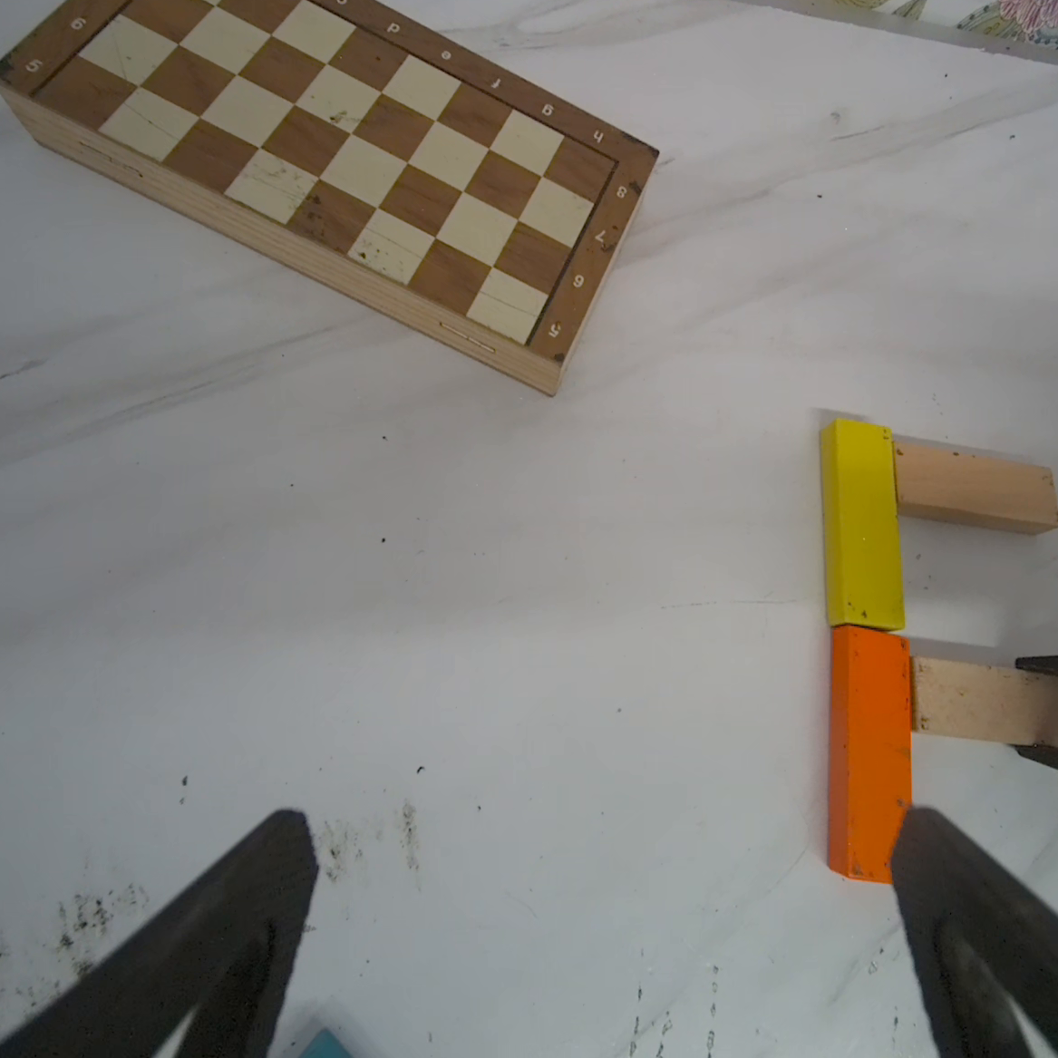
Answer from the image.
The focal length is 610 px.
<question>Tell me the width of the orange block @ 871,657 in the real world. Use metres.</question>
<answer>Approximately 0.032 metres</answer>
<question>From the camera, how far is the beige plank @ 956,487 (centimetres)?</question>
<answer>Approximately 28.8 centimetres</answer>
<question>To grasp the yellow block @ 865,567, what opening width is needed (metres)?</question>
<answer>Approximately 0.033 metres</answer>
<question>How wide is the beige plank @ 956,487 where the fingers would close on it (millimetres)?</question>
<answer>Approximately 32 millimetres</answer>
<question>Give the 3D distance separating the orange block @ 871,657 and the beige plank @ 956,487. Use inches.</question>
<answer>Approximately 3.7 inches</answer>
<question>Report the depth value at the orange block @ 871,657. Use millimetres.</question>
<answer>Approximately 254 millimetres</answer>
